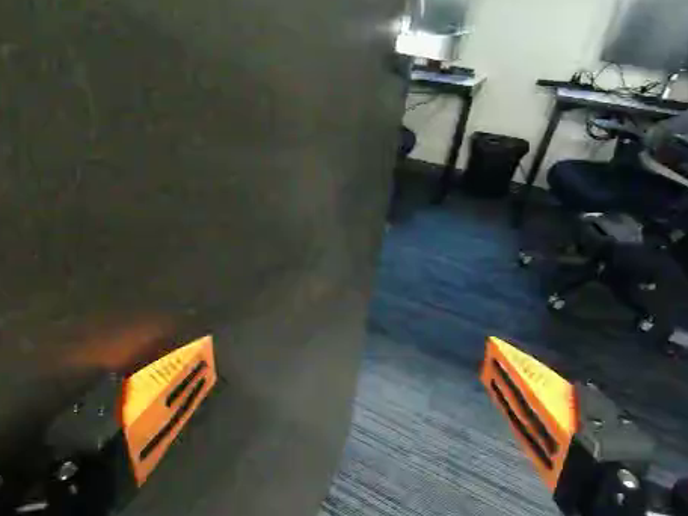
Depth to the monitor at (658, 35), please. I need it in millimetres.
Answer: Approximately 1926 mm
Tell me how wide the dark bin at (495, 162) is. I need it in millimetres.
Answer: Approximately 333 mm
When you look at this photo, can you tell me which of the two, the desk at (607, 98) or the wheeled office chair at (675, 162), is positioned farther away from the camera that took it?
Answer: The desk
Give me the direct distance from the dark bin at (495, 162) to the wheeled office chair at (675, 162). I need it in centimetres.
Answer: Approximately 117.3 cm
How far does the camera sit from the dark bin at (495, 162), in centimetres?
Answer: Approximately 253.6 cm
